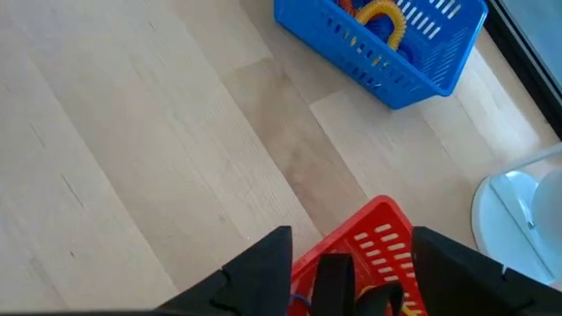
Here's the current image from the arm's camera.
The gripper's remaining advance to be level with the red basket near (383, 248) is 9 centimeters.
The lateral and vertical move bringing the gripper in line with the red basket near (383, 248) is 3 centimeters right and 6 centimeters down.
